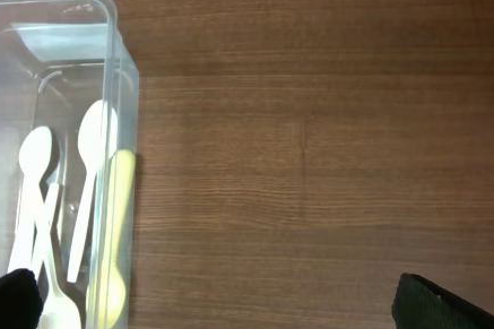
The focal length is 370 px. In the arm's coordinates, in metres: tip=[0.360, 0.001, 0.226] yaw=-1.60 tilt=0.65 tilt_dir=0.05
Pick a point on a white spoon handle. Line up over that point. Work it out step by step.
White spoon handle: at (72, 274)
Going straight down, the gripper lands at: (232, 253)
Error right in the image ~ -0.145 m
Error up in the image ~ -0.019 m
Image right, in the arm's axes = (cos(yaw), sin(yaw)) = (cos(-1.60), sin(-1.60)) = (-0.029, -1.000)
Image up, in the arm's axes = (-sin(yaw), cos(yaw)) = (1.000, -0.029)
Move = error right * image right + error up * image up = -0.145 * (-0.029, -1.000) + (-0.019) * (1.000, -0.029) = (-0.015, 0.146) m
Target = tip + move = (0.360, 0.001) + (-0.015, 0.146) = (0.345, 0.147) m
Distance to move = sqrt((-0.015)**2 + 0.146**2) = 0.147 m
Lined up before the move (within 0.02 m)? 0.147 >= 0.02, so no
